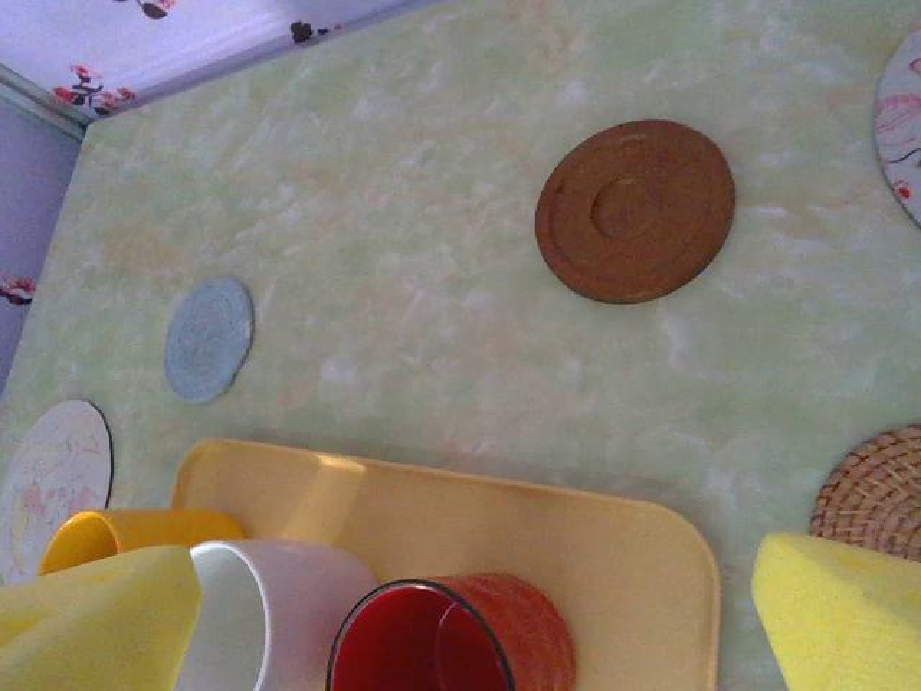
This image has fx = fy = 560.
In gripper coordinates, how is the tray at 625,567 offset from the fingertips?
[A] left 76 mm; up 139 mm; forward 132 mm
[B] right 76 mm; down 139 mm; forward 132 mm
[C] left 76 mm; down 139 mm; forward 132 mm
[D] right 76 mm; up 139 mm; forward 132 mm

[B]

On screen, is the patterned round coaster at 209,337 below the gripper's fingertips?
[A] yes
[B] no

[B]

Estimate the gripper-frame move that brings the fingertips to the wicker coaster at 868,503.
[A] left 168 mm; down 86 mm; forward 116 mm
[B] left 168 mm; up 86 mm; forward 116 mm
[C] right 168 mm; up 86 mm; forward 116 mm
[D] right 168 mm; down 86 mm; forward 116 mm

[D]

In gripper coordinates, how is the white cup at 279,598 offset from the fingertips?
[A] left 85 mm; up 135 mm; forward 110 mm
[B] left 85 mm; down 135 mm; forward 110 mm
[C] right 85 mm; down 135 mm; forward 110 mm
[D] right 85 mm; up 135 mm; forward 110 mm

[B]

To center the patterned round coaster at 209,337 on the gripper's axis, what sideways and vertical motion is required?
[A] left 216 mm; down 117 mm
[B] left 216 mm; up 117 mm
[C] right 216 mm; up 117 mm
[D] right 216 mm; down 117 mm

[A]

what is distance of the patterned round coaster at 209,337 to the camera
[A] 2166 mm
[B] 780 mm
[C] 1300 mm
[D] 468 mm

[D]

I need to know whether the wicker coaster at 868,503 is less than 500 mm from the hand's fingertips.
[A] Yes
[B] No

[A]

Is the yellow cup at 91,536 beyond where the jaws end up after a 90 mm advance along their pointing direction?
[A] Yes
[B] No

[A]

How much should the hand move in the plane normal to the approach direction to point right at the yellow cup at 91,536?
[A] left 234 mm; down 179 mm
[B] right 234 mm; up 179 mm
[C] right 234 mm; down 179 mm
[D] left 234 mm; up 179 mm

[A]

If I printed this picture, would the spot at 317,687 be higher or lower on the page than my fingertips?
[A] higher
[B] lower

[B]

